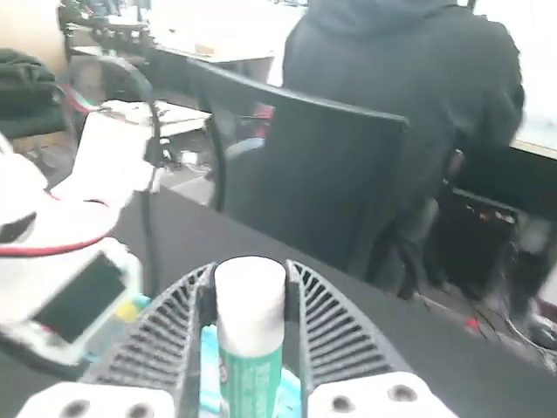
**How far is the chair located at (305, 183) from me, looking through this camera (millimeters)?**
Estimated at 716 millimeters.

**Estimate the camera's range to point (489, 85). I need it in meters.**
Approximately 0.666 meters.

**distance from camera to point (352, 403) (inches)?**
Close to 2.9 inches.

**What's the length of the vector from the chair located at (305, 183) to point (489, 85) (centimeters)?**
Around 34.6 centimeters, point to point.

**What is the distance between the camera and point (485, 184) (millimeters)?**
It's about 1275 millimeters away.

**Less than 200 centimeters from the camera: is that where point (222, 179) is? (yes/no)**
Yes

